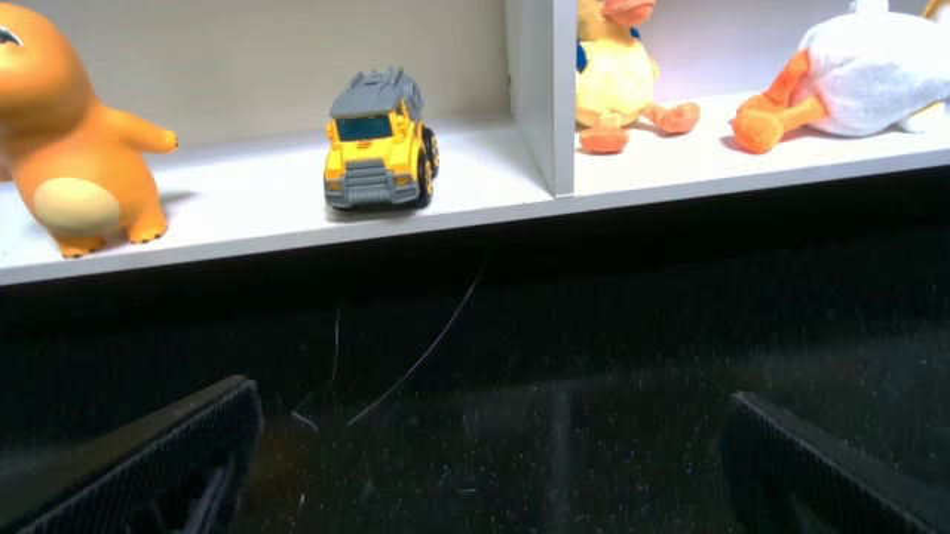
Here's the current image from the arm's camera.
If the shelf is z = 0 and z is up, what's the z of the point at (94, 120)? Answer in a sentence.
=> It's 7.2 cm up.
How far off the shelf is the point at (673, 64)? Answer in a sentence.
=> Its height is 2.7 cm.
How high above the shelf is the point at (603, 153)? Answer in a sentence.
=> It's 0.0 cm up.
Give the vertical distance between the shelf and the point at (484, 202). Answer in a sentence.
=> It's 0.0 cm up.
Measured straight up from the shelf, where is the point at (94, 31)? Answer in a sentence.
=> It's 10.2 cm up.
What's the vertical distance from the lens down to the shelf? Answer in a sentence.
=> It's 14.3 cm up.
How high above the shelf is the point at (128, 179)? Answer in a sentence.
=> Its height is 3.8 cm.
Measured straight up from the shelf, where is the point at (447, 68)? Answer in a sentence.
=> It's 3.8 cm up.
